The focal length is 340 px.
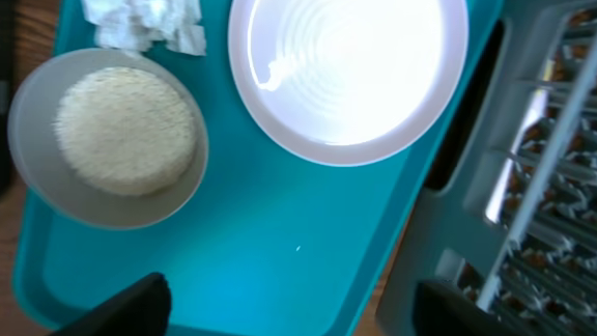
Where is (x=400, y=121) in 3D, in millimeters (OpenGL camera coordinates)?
(88, 40, -292)

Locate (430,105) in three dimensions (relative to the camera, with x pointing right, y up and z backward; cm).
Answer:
(11.2, 5.3, -28.7)

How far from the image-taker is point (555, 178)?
0.335 meters

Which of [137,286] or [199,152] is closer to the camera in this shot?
[137,286]

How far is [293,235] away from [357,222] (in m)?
0.061

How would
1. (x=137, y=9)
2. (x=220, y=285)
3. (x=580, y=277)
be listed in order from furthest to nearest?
(x=580, y=277)
(x=220, y=285)
(x=137, y=9)

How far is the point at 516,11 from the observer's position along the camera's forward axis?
0.850 ft

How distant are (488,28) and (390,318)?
10.94 inches

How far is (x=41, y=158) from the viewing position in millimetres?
222

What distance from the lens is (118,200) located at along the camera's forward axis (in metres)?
0.252

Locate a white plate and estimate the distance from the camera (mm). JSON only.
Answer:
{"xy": [348, 61], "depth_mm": 272}

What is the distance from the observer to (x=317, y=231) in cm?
31.3

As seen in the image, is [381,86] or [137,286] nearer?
[137,286]

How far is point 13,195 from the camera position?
26.0 cm

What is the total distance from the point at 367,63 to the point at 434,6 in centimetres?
6.9

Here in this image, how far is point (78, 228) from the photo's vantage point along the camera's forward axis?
10.77 inches

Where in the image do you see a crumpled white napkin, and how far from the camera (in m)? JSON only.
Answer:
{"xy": [147, 17], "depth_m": 0.206}

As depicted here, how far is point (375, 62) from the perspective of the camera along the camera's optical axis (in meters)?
0.276

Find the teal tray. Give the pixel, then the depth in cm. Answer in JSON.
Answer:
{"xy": [272, 264], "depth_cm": 31.4}

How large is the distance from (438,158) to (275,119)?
0.512ft
